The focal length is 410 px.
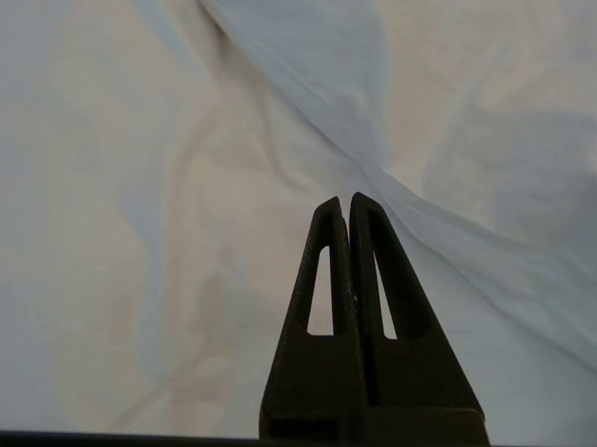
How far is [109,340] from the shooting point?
246 millimetres

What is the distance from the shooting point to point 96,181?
0.899 feet

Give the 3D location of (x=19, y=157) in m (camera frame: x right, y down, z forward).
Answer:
(-0.186, -0.044, 0.278)

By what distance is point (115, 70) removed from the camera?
0.312 metres

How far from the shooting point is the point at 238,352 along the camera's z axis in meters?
0.268

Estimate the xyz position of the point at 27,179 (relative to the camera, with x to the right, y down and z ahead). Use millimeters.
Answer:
(-178, -29, 272)

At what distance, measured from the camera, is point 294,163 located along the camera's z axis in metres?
0.306

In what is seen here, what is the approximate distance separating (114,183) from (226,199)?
7.3 cm

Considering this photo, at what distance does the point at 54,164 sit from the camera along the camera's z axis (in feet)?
0.911

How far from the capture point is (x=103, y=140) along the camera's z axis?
0.939 feet

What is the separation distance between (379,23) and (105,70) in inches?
8.15

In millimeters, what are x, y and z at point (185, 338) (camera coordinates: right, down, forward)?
(-70, 72, 258)

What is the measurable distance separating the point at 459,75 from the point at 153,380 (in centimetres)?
30.9

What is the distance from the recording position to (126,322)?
25.0 cm

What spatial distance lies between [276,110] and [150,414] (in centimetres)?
22.8

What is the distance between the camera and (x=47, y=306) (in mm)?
243

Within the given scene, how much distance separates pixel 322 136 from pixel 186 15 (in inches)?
6.63

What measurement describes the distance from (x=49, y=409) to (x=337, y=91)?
10.82 inches
